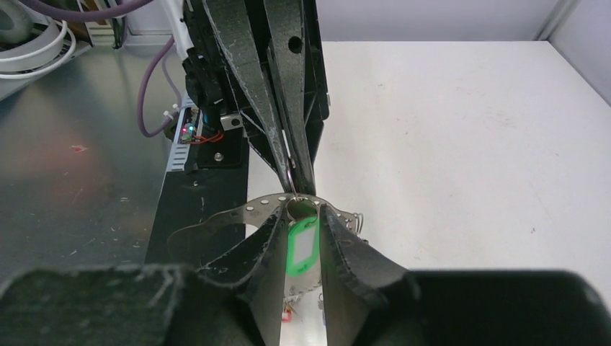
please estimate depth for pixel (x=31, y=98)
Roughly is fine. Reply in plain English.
Pixel (x=31, y=98) sits about 565 millimeters away.
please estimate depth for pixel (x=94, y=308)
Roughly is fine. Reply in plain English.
Pixel (x=94, y=308) sits about 31 millimeters away.
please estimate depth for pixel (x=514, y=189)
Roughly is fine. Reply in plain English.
Pixel (x=514, y=189) sits about 486 millimeters away.
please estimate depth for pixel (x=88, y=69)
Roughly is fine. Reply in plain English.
Pixel (x=88, y=69) sits about 620 millimeters away.
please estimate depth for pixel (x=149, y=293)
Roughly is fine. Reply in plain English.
Pixel (x=149, y=293) sits about 32 millimeters away.
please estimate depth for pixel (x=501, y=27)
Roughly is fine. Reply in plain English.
Pixel (x=501, y=27) sits about 775 millimeters away.
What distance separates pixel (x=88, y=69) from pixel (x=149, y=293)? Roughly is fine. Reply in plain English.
roughly 759 millimeters
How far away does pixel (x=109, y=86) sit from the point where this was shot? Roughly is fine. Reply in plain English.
595 millimeters from the camera.
